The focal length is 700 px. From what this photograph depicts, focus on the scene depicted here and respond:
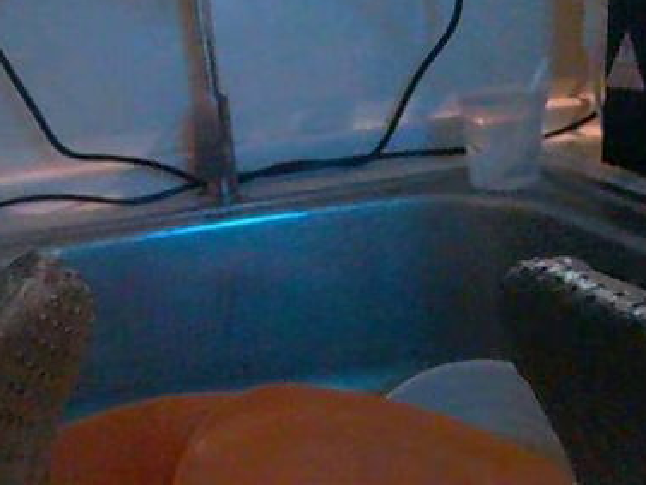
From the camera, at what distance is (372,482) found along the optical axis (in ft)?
1.35

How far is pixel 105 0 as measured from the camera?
21.42 inches

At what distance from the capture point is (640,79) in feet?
1.67

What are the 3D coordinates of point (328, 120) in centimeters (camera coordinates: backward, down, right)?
(-64.0, -11.1, 0.5)

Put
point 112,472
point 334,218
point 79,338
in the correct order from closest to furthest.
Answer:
point 79,338
point 112,472
point 334,218

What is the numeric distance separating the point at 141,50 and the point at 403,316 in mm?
308

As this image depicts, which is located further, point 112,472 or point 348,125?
point 348,125

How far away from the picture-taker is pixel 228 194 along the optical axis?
578 mm

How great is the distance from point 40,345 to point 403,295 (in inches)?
19.52

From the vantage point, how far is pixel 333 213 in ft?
1.82

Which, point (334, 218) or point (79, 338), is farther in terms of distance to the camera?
point (334, 218)

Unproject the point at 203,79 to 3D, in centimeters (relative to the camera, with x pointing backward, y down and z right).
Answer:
(-54.5, -12.9, -9.5)

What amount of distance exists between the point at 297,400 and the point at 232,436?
0.06 m

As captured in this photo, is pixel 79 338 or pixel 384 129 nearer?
pixel 79 338

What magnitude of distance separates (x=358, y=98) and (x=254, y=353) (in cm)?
25.0

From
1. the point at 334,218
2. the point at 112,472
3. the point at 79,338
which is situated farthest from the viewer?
the point at 334,218

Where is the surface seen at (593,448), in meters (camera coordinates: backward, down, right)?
(-0.086, 0.024, 0.032)

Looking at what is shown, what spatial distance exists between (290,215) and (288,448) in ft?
0.63

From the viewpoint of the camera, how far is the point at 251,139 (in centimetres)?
63.1

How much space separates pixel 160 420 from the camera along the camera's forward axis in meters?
0.45

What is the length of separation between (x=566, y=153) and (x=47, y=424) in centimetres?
58.1

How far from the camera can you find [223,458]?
1.359 feet

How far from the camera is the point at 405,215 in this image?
559 millimetres
